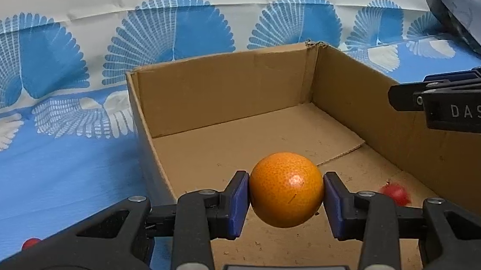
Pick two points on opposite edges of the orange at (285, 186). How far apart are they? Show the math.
Actual span ≈ 3.5 cm
Opposite edges: (281, 152), (291, 227)
Span in pixels = sqrt((291 - 281)^2 + (227 - 152)^2) = 76 px
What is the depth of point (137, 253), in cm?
7.0
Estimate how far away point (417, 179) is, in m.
0.368
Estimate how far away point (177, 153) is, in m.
0.378
